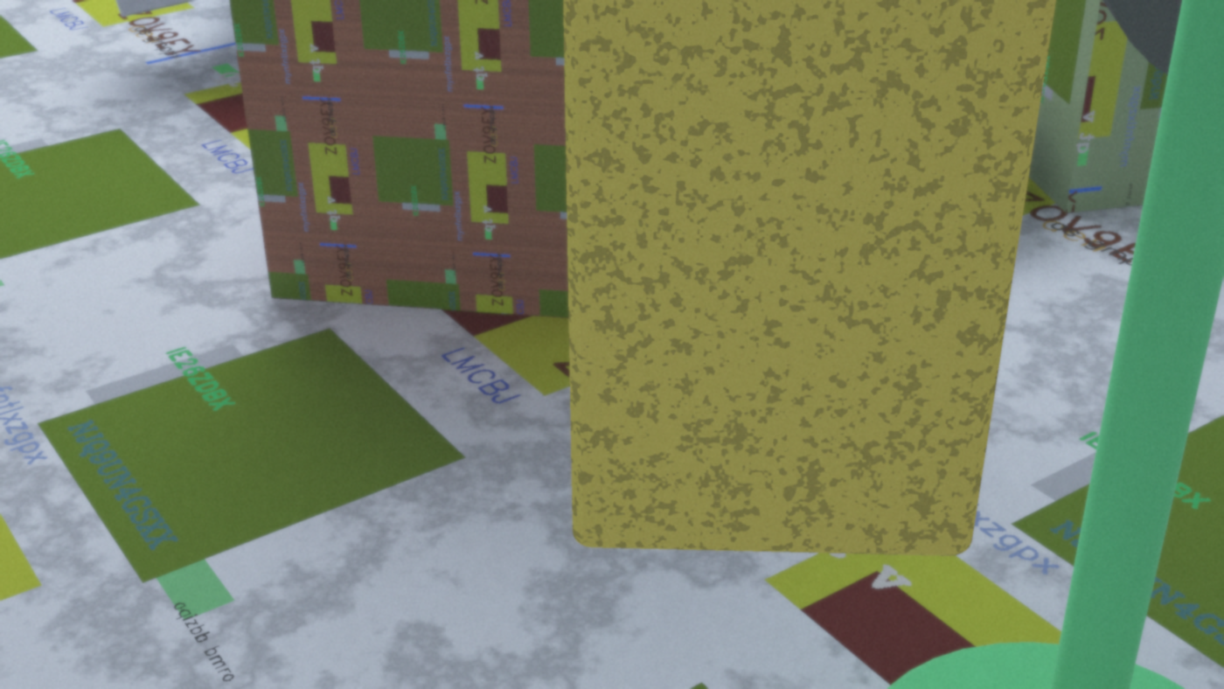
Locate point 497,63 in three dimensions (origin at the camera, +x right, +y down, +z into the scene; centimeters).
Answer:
(-5.1, -12.6, 69.1)

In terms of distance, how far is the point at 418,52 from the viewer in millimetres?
693

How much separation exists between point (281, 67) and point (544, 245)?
0.479 feet

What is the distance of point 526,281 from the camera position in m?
0.748

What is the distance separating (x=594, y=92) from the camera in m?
0.227

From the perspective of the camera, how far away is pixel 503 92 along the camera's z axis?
69.7 cm

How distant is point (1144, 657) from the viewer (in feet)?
1.803

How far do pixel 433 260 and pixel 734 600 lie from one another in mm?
256

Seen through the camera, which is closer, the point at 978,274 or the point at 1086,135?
the point at 978,274

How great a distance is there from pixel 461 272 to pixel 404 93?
0.094 meters

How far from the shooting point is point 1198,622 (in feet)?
1.854

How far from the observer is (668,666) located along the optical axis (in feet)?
1.795

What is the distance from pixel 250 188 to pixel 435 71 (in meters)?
0.229

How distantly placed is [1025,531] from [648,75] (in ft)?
1.419

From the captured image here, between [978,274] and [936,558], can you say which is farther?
[936,558]

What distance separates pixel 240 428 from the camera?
2.221ft

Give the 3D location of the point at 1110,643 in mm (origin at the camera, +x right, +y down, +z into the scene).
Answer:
(141, 85, 437)

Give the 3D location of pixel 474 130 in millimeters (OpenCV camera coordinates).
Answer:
(-63, -98, 710)

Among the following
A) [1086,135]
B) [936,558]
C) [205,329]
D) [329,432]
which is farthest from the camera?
[1086,135]

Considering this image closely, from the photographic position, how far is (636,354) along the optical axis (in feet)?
0.821

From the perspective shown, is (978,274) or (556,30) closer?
(978,274)

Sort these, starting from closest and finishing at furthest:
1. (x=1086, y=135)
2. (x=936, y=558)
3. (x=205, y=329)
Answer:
(x=936, y=558)
(x=205, y=329)
(x=1086, y=135)

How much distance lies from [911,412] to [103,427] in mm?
505
